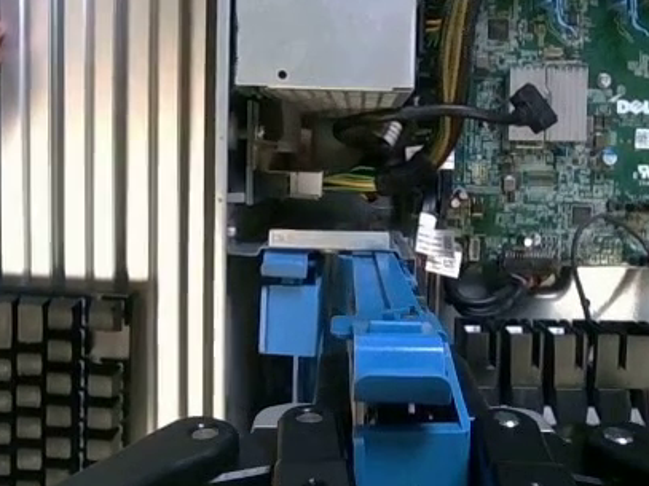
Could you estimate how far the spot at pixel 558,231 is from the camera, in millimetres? 366
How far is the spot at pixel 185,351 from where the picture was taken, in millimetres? 400
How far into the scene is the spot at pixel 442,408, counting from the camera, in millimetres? 118
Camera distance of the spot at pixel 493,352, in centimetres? 30.1
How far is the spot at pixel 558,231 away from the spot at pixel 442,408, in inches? 10.9
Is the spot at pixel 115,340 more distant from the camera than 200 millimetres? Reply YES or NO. YES
